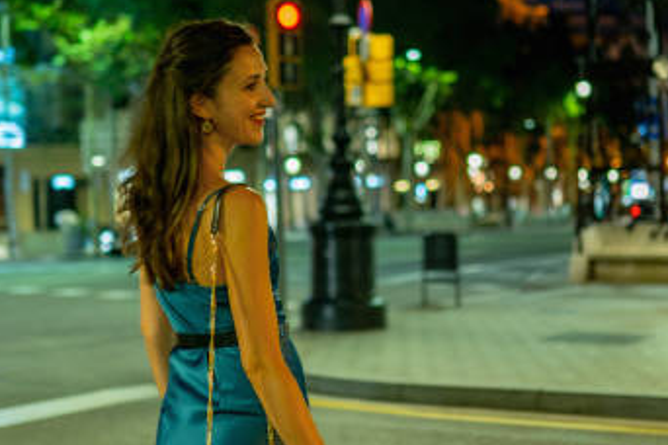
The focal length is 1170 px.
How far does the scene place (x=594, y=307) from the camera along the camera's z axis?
14471 millimetres

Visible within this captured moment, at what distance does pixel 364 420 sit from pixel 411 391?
33.0 inches

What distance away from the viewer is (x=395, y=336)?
471 inches

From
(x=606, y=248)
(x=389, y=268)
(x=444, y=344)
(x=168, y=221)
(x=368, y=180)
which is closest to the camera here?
(x=168, y=221)

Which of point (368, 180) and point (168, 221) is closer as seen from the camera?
point (168, 221)

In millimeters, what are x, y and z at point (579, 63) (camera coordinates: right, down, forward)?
(3978, -2584, 18715)

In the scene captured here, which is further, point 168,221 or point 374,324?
point 374,324

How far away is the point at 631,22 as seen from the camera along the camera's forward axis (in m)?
18.5

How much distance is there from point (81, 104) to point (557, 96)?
2195cm

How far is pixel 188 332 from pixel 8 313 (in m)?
15.4

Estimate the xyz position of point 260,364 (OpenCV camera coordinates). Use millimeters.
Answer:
(-141, 273, 2263)

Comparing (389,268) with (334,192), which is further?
(389,268)

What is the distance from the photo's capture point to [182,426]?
2.40 metres

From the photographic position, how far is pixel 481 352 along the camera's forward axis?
10.4 m

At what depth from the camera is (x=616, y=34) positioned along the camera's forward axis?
18399 mm

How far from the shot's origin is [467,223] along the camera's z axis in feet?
187

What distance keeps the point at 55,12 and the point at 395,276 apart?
58.9ft

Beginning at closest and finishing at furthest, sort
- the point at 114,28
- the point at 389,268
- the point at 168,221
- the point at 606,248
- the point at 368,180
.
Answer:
the point at 168,221, the point at 606,248, the point at 389,268, the point at 114,28, the point at 368,180

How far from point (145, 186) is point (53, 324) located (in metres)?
13.2

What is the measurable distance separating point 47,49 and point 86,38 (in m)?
16.5

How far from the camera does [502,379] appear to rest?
8.75 metres

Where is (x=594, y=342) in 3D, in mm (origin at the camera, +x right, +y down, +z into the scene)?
(2468, 1138, 10946)

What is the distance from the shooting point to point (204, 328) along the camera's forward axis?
2.38 metres
